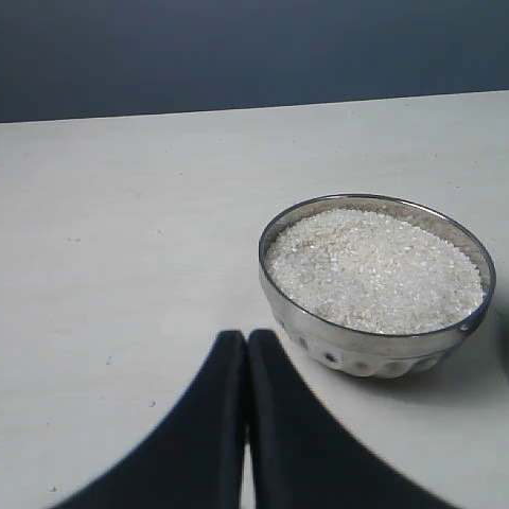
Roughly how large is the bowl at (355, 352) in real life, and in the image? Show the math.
Real span ≈ 13.1 cm
Edges: (262, 286), (494, 286)
Span in pixels = 494 - 262 = 232 px
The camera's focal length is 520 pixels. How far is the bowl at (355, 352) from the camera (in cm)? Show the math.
Distance = focal length * real span / span in pixels = 520 * 13.1 / 232 = 29.4 cm
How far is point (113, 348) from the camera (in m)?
0.344
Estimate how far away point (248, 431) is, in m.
0.098
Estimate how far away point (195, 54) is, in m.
0.871
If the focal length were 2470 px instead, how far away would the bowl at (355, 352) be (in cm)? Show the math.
Distance = focal length * real span / span in pixels = 2470 * 13.1 / 232 = 139.5 cm
